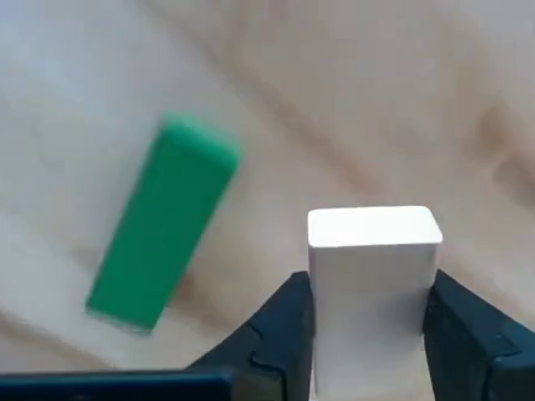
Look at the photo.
For a viewer looking at a mirror reflection of this photo, which item sits on the left-hand side, the plain block near <369, 283> or the green bar near <162, 222>?
Answer:
the plain block
Does the plain block near <369, 283> come before or after the image centre in a left-to-right scan?
Answer:
after
Suppose the green bar near <162, 222> and a cup placed at the exact middle of the image trade positions. Which way does the cup travel, right or left?
Answer:
left
